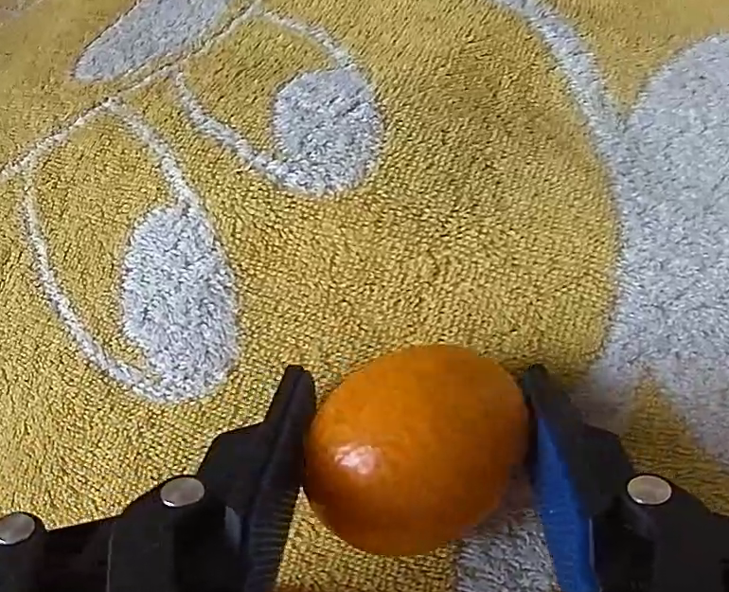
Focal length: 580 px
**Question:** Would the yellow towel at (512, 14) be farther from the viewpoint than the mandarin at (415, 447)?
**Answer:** Yes.

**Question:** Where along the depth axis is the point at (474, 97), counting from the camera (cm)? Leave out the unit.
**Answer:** 15.3

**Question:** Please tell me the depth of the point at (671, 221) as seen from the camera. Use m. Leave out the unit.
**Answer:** 0.130

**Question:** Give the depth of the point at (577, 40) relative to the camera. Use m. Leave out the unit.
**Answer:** 0.157

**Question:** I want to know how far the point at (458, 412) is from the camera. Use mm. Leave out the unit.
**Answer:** 99

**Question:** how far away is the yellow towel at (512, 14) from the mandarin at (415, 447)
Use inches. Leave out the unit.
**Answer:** 5.5

